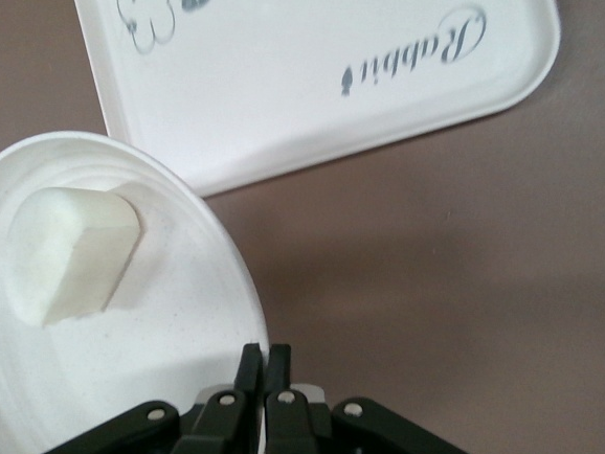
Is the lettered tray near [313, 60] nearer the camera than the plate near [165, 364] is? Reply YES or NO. NO.
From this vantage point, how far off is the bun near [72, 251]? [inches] I'd estimate 7.7 inches.
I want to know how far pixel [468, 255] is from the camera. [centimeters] Roughly 24.1 centimeters from the viewpoint.
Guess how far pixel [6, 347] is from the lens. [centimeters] Close to 24.4 centimeters.
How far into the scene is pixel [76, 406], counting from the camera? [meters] Maybe 0.246 meters.
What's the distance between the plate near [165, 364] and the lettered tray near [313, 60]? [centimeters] Somewhere around 20.6 centimeters.
